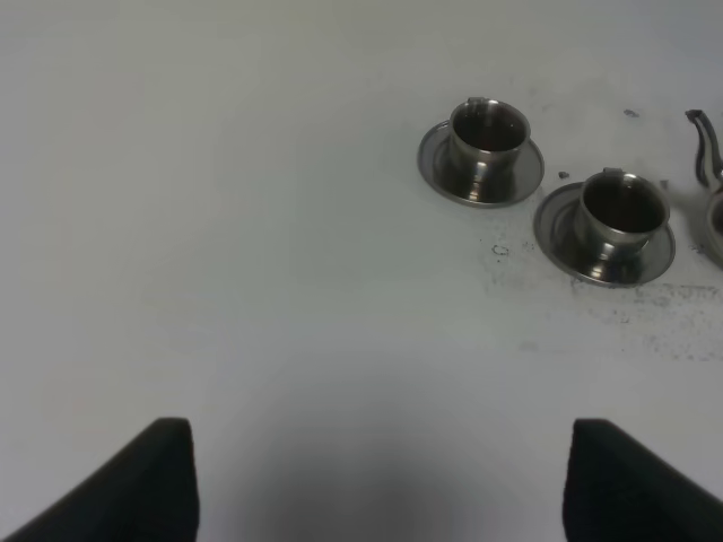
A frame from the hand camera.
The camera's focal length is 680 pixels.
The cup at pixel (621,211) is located 386 mm from the end effector's fingertips.
